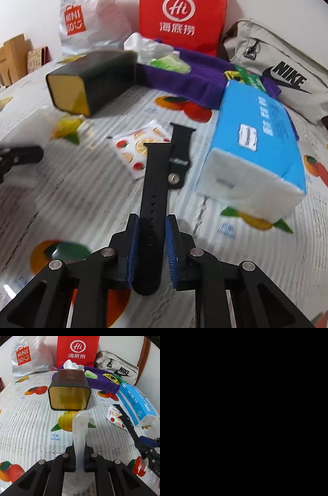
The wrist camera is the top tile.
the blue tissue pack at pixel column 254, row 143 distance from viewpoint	4.4 inches
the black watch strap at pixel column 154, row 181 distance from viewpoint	5.7 inches
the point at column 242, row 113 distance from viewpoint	5.4 inches
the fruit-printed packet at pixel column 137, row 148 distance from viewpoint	6.8 inches
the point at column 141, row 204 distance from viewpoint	5.1 inches
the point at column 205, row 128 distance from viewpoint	8.3 inches
